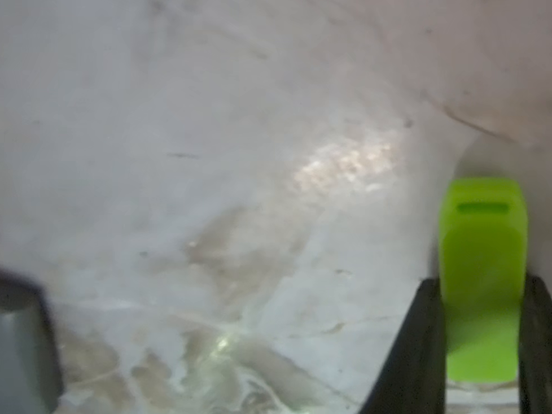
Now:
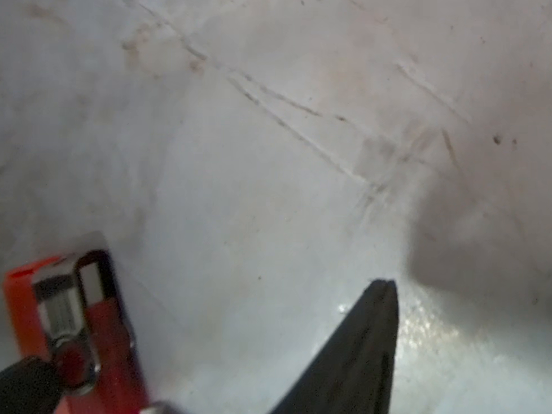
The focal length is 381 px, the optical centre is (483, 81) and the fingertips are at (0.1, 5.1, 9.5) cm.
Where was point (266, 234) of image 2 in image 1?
[21, 64]
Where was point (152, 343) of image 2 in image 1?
out of view
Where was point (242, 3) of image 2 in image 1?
out of view
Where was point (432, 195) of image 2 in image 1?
out of view
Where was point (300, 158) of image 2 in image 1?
out of view
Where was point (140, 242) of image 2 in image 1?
out of view
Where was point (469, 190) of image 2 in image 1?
out of view
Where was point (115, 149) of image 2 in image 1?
out of view
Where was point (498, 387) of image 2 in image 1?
[375, 215]
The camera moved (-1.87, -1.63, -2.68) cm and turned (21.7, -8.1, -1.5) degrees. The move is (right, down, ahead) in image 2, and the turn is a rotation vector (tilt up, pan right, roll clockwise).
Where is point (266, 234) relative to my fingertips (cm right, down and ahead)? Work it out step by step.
In image 1: (21, 64)
Lens distortion: small
With the camera's turn undone = (21, 64) rotated by (-21.7, 8.1, 1.5) degrees = (117, 194)
Disparity in x = 117 - 266 = -149 px
Pixels from centre = 117 - 483 = -366 px
Depth = (focal length · move right - pixels from centre · move ahead) / disparity = (381 · (-1.87) - (-366) · (-2.68)) / (-149) = (-712.47 - 980.88) / (-149) = -1693.35 / (-149) = 11.4 cm
Right of the camera ≈ -6.6 cm
Down from the camera ≈ 4.2 cm
From the fingertips = (right, down, depth) - fingertips = (-6.6, 4.2, 11.4) - (0.1, 5.1, 9.5) = (-6.7, -0.9, 1.9) cm
If I closed now, would that point be between the fingertips? no
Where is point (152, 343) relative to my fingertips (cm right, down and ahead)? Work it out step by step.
In image 1: out of view, so can't triangulate
Depth by eye ≈ 12.1 cm
Right of the camera ≈ -10.6 cm
Down from the camera ≈ 7.8 cm
From the fingertips = (right, down, depth) - fingertips = (-10.6, 7.8, 12.1) - (0.1, 5.1, 9.5) = (-10.7, 2.7, 2.6) cm
If I closed now, would that point be between the fingertips? no
